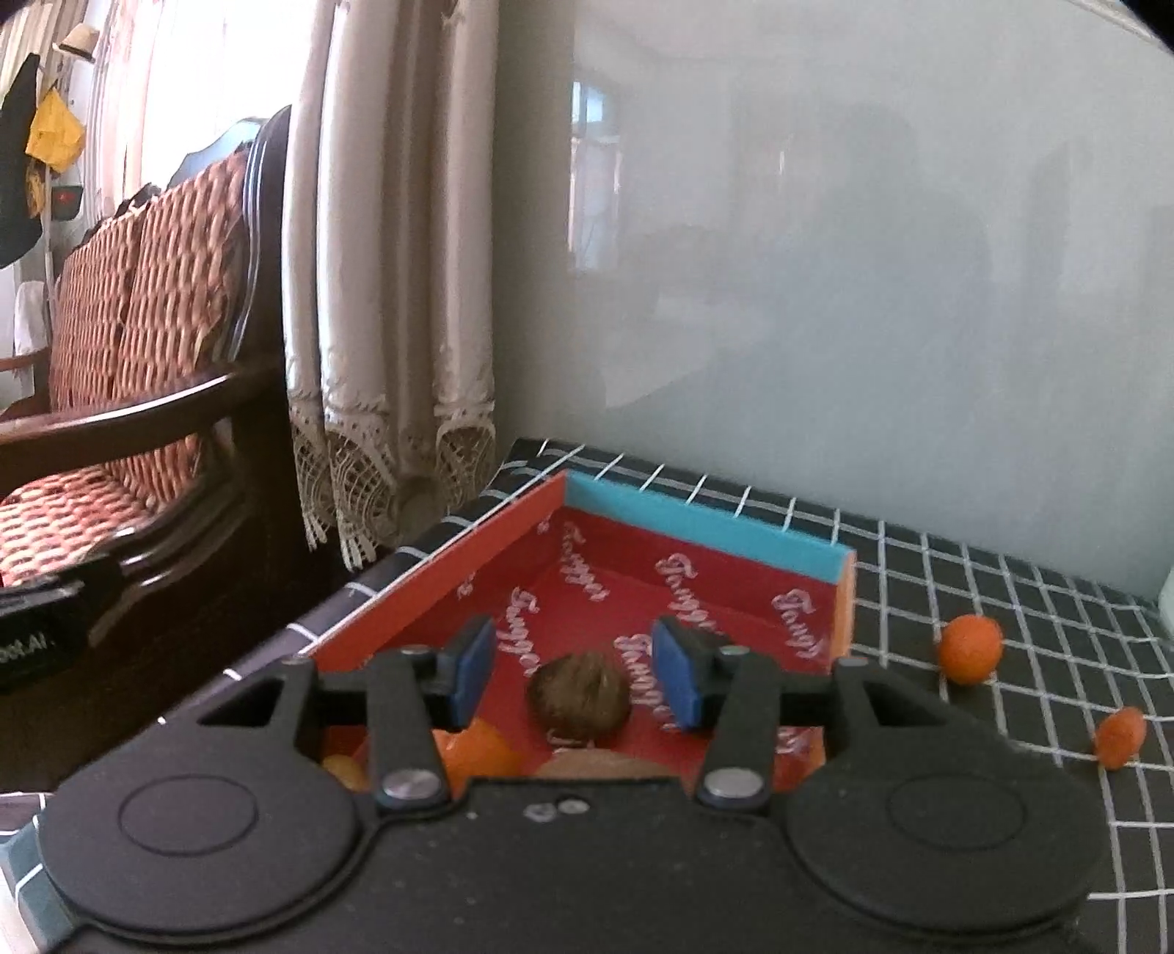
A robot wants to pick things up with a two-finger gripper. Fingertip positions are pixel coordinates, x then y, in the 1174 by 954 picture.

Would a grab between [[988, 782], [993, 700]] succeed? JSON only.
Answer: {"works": false, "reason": "misses"}

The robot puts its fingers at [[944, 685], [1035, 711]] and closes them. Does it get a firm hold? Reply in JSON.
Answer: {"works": false, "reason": "slips"}

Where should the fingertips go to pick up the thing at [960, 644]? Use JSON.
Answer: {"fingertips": [[914, 644], [1005, 673]]}

